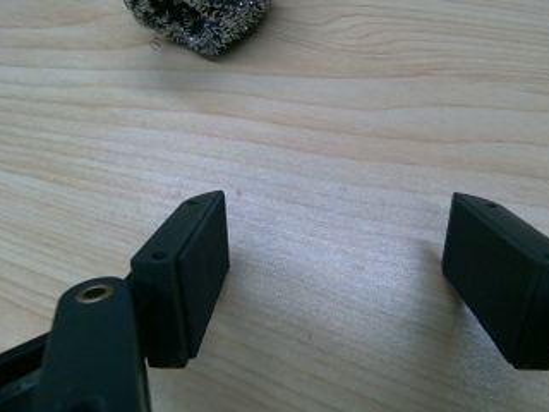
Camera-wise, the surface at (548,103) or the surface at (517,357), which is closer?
the surface at (517,357)
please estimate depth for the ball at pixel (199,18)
around 13.6 centimetres
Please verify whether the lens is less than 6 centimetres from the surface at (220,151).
no
